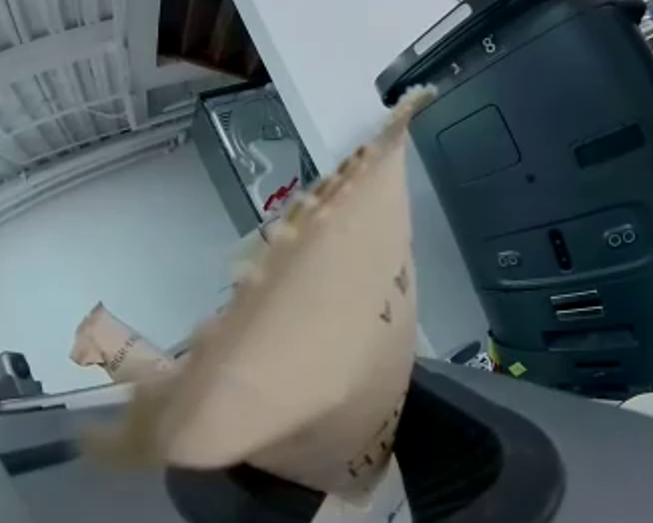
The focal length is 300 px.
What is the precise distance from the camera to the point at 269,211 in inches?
50.31

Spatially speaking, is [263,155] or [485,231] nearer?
[485,231]

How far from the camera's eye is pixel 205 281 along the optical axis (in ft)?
10.051

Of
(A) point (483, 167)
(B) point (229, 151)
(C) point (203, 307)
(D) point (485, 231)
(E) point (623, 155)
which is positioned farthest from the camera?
(C) point (203, 307)

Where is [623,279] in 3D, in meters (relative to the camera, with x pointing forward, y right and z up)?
(0.399, 0.531, -0.059)

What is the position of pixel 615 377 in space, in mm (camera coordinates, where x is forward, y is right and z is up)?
(484, 616, -292)

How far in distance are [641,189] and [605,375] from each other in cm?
43.3

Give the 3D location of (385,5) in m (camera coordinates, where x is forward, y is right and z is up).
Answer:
(0.916, 0.210, 1.015)

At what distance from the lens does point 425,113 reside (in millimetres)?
561

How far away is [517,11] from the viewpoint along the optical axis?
0.320 meters

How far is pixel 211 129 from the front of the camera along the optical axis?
1507mm

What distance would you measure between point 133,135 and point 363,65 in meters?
2.802

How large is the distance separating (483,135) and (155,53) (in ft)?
7.593

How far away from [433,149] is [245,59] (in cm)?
216.7

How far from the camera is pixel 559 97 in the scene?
34.8 centimetres

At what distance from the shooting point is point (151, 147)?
111.75 inches

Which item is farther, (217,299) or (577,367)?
(217,299)

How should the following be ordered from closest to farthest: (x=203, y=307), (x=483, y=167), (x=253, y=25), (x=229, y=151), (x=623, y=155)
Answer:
1. (x=623, y=155)
2. (x=483, y=167)
3. (x=253, y=25)
4. (x=229, y=151)
5. (x=203, y=307)

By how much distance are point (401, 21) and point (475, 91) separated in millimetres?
833

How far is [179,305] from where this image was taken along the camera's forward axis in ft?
9.641

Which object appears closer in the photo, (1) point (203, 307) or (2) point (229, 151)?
(2) point (229, 151)

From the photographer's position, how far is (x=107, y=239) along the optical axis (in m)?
2.680

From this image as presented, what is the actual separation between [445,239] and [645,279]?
1.914ft
